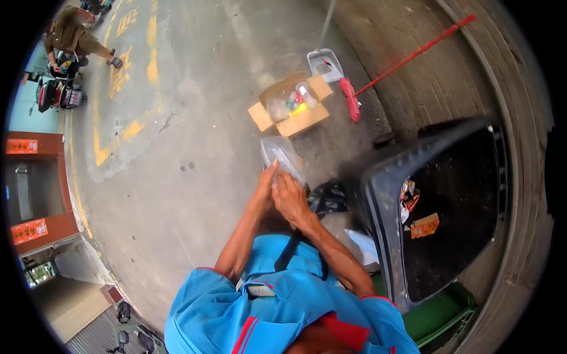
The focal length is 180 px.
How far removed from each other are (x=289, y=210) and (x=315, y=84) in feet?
2.98

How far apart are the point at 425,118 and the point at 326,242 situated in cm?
101.3

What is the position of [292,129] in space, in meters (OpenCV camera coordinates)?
(0.057, -0.268, 1.084)

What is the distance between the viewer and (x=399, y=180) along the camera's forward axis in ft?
1.18

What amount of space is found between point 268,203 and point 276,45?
1.43 m

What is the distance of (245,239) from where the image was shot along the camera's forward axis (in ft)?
1.44

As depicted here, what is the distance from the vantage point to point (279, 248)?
0.53 metres

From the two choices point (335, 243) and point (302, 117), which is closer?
point (335, 243)

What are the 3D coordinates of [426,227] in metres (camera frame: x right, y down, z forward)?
(0.808, 0.304, 0.751)

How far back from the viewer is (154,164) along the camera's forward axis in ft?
4.30

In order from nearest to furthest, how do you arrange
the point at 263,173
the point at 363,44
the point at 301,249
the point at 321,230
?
1. the point at 321,230
2. the point at 263,173
3. the point at 301,249
4. the point at 363,44

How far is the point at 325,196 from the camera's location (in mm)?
1215

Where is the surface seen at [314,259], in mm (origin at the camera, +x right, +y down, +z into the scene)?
(97, 264, 505)

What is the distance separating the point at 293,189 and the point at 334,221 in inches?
39.23

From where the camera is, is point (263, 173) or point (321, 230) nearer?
point (321, 230)

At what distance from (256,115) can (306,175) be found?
545 mm

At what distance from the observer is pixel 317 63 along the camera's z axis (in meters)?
1.23

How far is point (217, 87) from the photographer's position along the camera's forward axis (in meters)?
1.28

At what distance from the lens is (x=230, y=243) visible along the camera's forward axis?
1.387 ft

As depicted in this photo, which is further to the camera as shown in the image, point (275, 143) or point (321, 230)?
point (275, 143)

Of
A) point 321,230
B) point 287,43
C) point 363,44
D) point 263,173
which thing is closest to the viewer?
point 321,230

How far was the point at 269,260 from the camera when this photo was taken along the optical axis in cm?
47.9

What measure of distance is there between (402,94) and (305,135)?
76.2 centimetres
